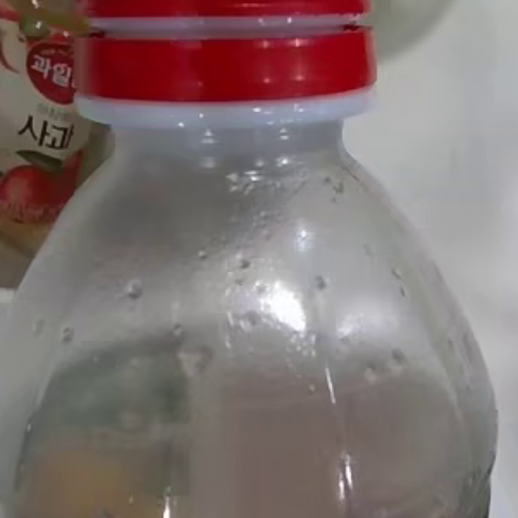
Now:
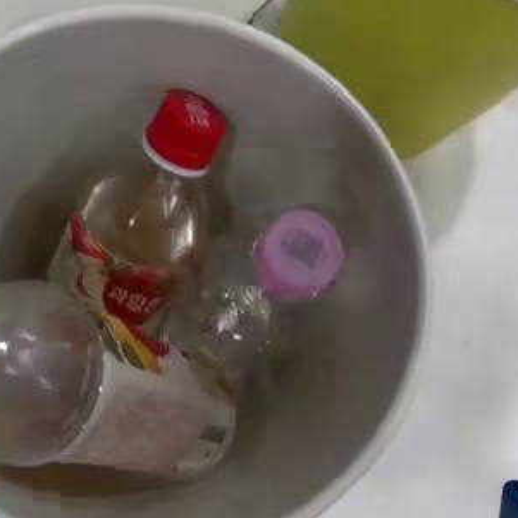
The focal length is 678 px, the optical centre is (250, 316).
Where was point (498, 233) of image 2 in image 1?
[484, 12]
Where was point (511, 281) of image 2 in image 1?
[497, 66]
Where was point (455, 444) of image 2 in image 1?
[425, 240]
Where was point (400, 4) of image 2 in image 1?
out of view
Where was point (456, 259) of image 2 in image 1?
[436, 42]
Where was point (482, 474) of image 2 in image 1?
[453, 270]
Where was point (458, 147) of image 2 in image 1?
out of view
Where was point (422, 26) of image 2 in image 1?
out of view
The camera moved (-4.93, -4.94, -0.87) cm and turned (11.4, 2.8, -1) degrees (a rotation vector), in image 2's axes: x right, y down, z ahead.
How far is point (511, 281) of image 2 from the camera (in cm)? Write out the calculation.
Same point in image 1: (497, 66)
Lens distortion: small
Without the rotation = (497, 66) rotated by (-11.4, -2.8, 1) degrees = (452, 217)
Disparity in y = 217 - 281 = -64 px
Pixels from centre = 217 - 316 = -99 px
Depth = (focal length * move down - pixels from centre * move ahead) / disparity = (678 * (-4.94) - (-99) * (-0.87)) / (-64) = (-3349.32 - 86.13) / (-64) = -3435.45 / (-64) = 53.7 cm
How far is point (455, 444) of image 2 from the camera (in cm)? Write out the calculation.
Same point in image 1: (425, 240)
Lens distortion: small
Without the rotation = (425, 240) rotated by (-11.4, -2.8, 1) degrees = (390, 378)
Disparity in y = 378 - 444 = -66 px
Pixels from centre = 378 - 316 = 62 px
Depth = (focal length * move down - pixels from centre * move ahead) / disparity = (678 * (-4.94) - 62 * (-0.87)) / (-66) = (-3349.32 - (-53.94)) / (-66) = -3295.38 / (-66) = 49.9 cm
